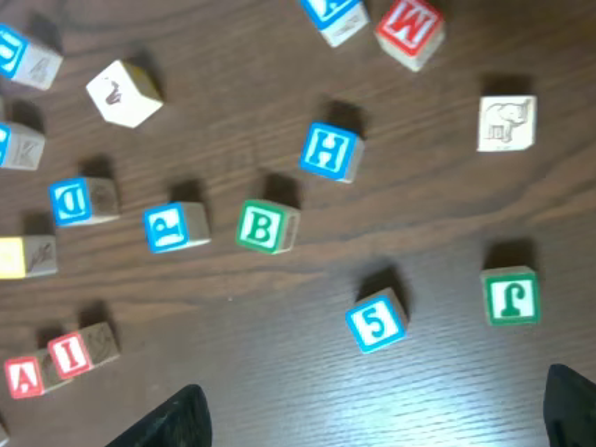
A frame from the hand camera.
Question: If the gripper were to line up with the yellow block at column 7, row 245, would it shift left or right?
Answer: Left

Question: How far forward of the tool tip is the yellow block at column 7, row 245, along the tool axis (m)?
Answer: 0.230 metres

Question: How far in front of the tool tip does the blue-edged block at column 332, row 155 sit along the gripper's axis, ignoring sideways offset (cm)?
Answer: 21.1 centimetres

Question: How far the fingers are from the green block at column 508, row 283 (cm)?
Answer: 19.7 centimetres

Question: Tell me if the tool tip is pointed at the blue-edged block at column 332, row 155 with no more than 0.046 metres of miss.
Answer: Yep

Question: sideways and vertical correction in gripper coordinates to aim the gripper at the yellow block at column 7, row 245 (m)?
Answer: Left by 0.266 metres, down by 0.065 metres

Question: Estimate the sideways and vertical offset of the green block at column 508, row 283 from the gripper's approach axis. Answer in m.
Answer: Right by 0.086 metres, down by 0.060 metres

